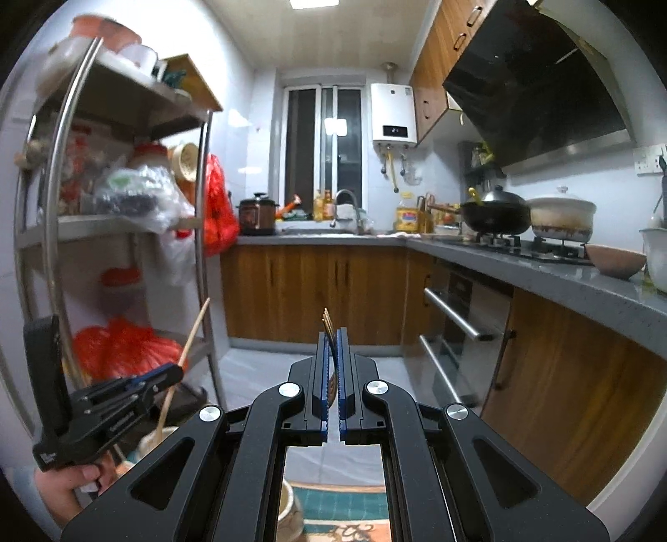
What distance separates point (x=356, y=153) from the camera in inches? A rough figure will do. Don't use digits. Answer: Eighty-one inches.
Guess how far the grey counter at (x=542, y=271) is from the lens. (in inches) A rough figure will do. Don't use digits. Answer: Thirteen inches.
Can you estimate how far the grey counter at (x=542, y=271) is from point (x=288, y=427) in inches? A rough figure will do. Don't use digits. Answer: Seventeen inches.
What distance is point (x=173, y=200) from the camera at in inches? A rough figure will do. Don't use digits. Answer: Twenty-two inches.
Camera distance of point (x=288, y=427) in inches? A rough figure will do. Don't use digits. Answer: Three inches.
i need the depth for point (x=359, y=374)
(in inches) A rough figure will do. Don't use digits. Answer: Four inches.
